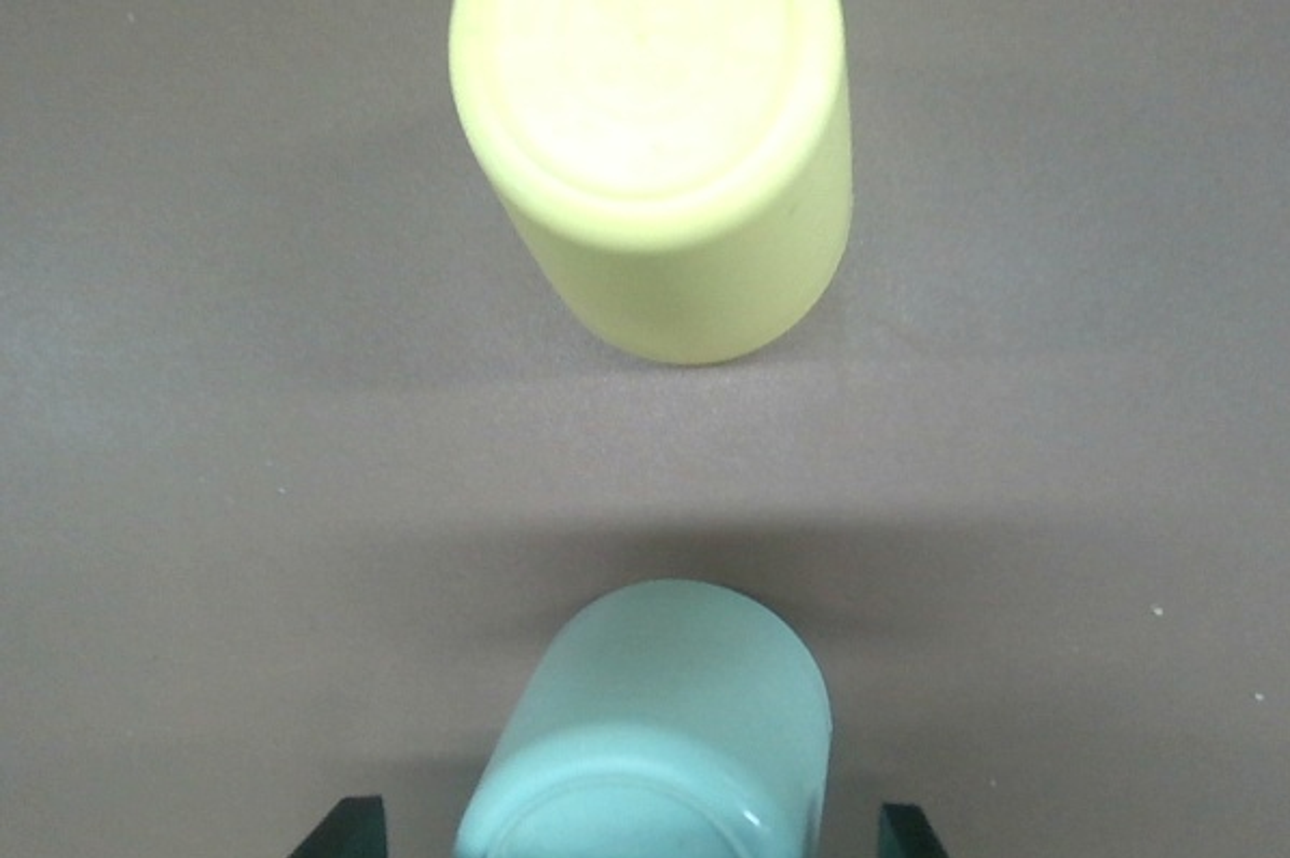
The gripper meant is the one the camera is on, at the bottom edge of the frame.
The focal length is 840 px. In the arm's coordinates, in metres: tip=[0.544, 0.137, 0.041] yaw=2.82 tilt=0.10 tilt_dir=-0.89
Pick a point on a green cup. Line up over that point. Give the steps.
Green cup: pixel (648, 822)
Going straight down, the gripper lands at: (640, 824)
Offset right in the picture ≈ 0.007 m
Offset up in the picture ≈ 0.018 m
Picture right, in the arm's axes = (cos(yaw), sin(yaw)) = (cos(2.82), sin(2.82)) = (-0.949, 0.316)
Picture up, in the arm's axes = (-sin(yaw), cos(yaw)) = (-0.316, -0.949)
Move = offset right × picture right + offset up × picture up = 0.007 × (-0.949, 0.316) + 0.018 × (-0.316, -0.949) = (-0.012, -0.015) m
New position = tip + move = (0.544, 0.137) + (-0.012, -0.015) = (0.532, 0.122) m
Length of the move = √((-0.012)² + (-0.015)²) = 0.019 m
Lined up already (within 0.02 m)? 0.019 < 0.02, so yes
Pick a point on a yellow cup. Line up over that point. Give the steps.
Yellow cup: pixel (661, 173)
Going straight down, the gripper lands at: (640, 824)
Offset right in the picture ≈ 0.010 m
Offset up in the picture ≈ 0.111 m
Picture right, in the arm's axes = (cos(yaw), sin(yaw)) = (cos(2.82), sin(2.82)) = (-0.949, 0.316)
Picture up, in the arm's axes = (-sin(yaw), cos(yaw)) = (-0.316, -0.949)
Move = offset right × picture right + offset up × picture up = 0.010 × (-0.949, 0.316) + 0.111 × (-0.316, -0.949) = (-0.045, -0.102) m
New position = tip + move = (0.544, 0.137) + (-0.045, -0.102) = (0.499, 0.035) m
Length of the move = √((-0.045)² + (-0.102)²) = 0.111 m
Lined up already (within 0.02 m)? 0.111 ≥ 0.02, so no
